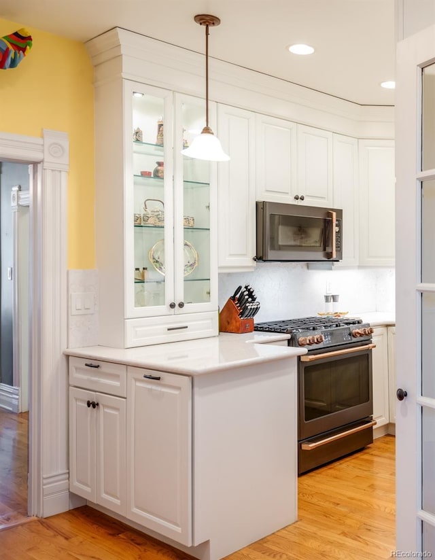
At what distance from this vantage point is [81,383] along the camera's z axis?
120 inches

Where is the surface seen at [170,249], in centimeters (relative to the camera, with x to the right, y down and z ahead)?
(-27, -18, 327)

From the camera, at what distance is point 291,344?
3574 mm

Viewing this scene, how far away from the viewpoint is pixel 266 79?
3.80m

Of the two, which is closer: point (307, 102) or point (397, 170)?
point (397, 170)

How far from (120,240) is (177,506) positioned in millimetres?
1393

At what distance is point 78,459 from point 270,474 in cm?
104

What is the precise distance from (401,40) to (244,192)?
1.75m

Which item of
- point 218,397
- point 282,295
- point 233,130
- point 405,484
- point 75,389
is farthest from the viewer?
point 282,295

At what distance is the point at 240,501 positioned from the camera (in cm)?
267

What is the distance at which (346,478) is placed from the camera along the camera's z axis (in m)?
3.55

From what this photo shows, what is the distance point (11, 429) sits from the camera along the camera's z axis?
462 cm

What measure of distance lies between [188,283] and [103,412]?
0.92 m

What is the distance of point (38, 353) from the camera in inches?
121

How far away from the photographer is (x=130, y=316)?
3098 mm

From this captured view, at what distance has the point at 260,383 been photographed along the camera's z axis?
9.17 ft

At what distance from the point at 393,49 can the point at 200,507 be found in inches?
109

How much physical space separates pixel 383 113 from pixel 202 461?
3364 mm

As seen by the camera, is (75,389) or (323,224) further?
(323,224)

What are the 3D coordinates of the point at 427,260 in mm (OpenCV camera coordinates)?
(717, -66, 1945)

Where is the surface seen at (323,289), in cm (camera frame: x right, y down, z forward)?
(90, 8, 486)

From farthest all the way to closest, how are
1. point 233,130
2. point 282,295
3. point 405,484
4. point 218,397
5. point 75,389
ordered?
point 282,295, point 233,130, point 75,389, point 218,397, point 405,484

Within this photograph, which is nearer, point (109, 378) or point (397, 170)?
point (397, 170)
